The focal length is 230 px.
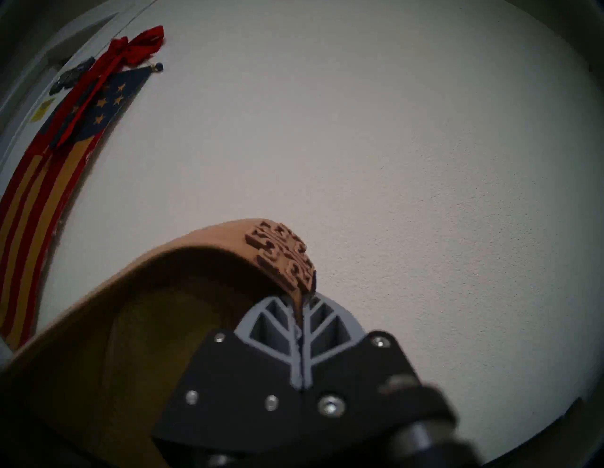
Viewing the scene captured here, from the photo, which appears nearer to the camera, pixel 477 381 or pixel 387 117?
pixel 477 381

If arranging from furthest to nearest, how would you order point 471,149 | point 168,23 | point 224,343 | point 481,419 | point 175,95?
point 168,23 > point 175,95 > point 471,149 > point 481,419 > point 224,343

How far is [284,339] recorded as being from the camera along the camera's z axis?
2.86 inches

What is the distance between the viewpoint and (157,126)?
425 mm

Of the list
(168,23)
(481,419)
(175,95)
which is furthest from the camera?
(168,23)

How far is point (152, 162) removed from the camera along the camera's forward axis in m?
0.390

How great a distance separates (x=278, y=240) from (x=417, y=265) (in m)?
0.256

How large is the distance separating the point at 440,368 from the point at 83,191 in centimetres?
65.2

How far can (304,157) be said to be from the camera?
0.376 metres

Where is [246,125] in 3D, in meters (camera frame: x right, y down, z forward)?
(-0.095, -0.191, 0.409)

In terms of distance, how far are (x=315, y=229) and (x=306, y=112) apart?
23.5 centimetres

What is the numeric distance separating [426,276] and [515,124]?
0.427m

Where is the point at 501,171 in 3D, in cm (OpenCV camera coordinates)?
(36.1, -10.3, 35.4)

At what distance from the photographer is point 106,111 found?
0.454 m

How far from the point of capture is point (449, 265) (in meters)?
0.299

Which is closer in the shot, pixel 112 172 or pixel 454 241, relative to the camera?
pixel 454 241

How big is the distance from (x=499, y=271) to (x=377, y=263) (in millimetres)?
186

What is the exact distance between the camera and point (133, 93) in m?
0.474

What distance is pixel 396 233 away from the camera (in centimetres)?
32.0

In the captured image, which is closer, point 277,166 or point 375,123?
point 277,166

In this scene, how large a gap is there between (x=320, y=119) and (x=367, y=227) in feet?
0.735

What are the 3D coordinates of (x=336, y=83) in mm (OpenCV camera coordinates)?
(76, -298, 444)

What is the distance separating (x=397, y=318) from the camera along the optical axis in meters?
0.278
